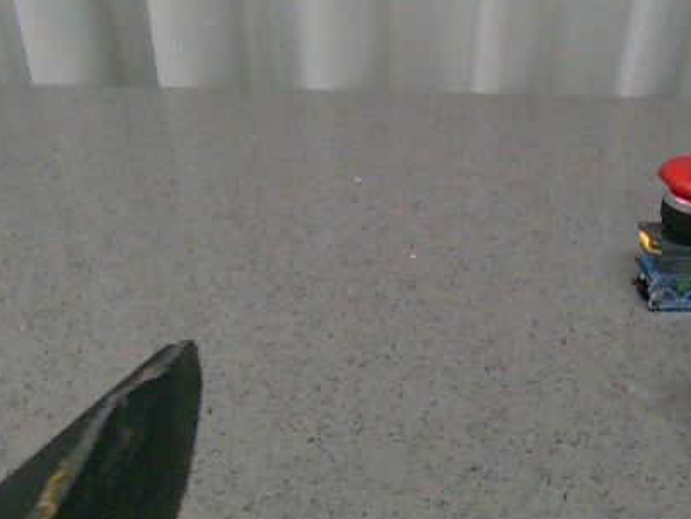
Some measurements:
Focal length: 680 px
Q1. Estimate the camera's range to pixel (110, 405). Reply in plain English.
A1. Pixel (110, 405) sits about 8.2 cm away.

Q2. How far back from the lens is pixel (580, 151)? Reply in plain English.
A2. 52.7 cm or so.

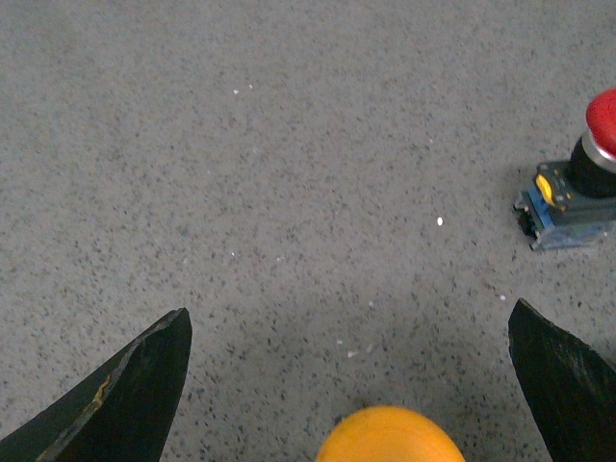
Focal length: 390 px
Q3. Estimate the camera's range to pixel (169, 321). Reply in plain English.
A3. Pixel (169, 321) sits about 8.8 cm away.

Q4. How far back from the lens is pixel (182, 89)? Reply in plain English.
A4. 28.7 cm or so.

